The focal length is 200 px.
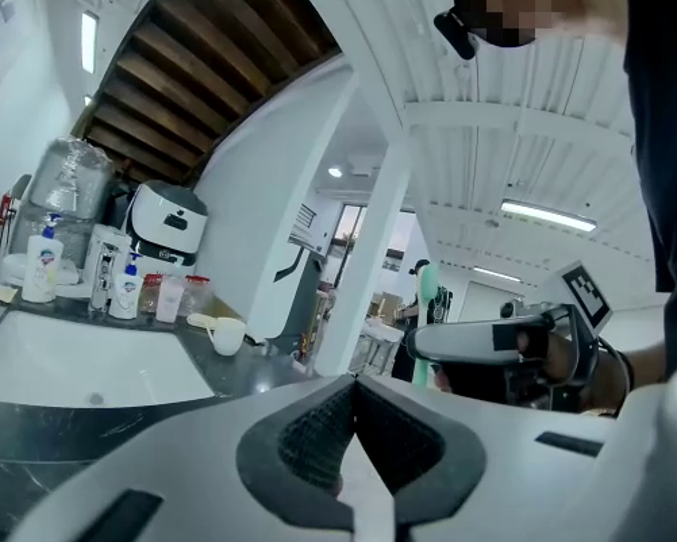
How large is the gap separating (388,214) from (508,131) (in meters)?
1.40

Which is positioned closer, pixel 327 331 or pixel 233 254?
pixel 233 254

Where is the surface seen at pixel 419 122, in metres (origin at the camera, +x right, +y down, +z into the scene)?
(0.719, -1.359, 1.530)

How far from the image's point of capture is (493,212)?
2529mm

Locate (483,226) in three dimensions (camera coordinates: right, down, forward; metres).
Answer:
(2.407, -0.755, 2.913)

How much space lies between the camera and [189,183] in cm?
200.7

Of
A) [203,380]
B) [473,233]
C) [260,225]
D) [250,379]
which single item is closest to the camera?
[203,380]

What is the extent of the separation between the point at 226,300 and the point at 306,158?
1002 millimetres

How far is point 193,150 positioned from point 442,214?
11.612ft

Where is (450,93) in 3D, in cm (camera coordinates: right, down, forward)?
(91.7, -149.9, 124.7)

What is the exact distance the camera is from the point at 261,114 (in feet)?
5.62

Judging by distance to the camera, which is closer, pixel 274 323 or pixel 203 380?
pixel 203 380

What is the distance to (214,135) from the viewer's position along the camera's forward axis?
1664 millimetres

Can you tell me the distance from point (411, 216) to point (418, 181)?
8.152 feet

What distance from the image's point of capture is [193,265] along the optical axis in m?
1.37

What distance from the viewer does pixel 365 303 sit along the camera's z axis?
174.4 cm

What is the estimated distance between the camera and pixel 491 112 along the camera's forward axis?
113.9 cm

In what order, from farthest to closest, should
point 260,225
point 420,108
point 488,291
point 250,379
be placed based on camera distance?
point 488,291
point 420,108
point 260,225
point 250,379

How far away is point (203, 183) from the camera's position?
1.96 metres

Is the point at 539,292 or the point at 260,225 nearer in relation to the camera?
the point at 260,225

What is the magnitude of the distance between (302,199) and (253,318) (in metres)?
0.74

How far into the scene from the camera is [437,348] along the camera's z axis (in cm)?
13.4

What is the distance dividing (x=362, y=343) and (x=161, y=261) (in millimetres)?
2384
